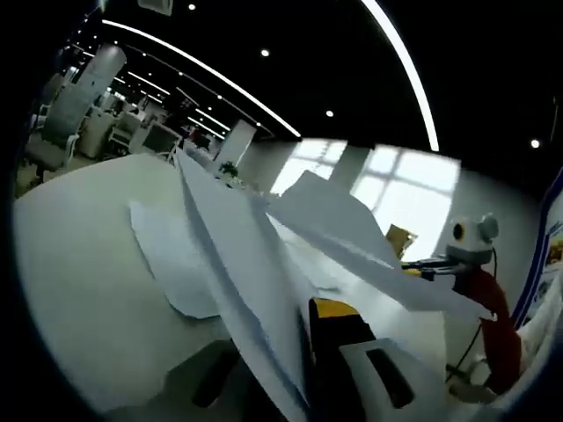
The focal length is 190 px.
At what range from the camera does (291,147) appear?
5.10 metres

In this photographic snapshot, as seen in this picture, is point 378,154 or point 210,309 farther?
point 378,154

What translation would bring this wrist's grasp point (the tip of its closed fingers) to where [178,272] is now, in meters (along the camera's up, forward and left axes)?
(-0.011, 0.027, 0.120)

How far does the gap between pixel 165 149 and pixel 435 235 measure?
3545 millimetres

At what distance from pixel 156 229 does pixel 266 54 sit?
2.83 m

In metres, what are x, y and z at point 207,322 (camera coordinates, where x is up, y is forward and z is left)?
(-0.089, 0.116, 0.074)

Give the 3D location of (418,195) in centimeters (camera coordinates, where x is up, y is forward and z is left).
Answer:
(24.0, 238.6, -180.4)

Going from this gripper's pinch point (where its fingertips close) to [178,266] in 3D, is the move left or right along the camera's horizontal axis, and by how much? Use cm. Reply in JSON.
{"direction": "left", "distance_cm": 12.5}

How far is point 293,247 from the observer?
23.04 inches

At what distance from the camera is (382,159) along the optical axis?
9.942 feet

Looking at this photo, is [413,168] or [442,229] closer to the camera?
[442,229]

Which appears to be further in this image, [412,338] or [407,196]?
[407,196]

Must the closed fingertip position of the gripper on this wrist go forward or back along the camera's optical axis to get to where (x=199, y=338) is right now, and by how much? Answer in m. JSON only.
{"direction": "back", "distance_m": 0.030}

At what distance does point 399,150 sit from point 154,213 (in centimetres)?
347.9

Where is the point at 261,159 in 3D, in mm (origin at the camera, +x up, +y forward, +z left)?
(1762, 6045, 1265)

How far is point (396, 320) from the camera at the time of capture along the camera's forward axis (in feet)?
1.08

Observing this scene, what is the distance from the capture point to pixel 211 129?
557.5 cm

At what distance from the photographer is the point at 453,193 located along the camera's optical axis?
1.98 meters

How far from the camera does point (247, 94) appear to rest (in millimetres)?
3284

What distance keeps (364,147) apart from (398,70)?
5.880ft

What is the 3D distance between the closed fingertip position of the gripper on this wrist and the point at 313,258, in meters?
0.47

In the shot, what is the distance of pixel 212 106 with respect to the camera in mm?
5184

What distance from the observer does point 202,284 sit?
0.529 ft

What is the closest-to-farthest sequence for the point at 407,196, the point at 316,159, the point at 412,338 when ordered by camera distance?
the point at 412,338 → the point at 407,196 → the point at 316,159

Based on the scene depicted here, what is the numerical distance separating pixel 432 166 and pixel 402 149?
2.174ft

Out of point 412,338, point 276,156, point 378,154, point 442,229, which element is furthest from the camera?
point 276,156

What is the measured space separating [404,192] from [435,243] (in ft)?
3.15
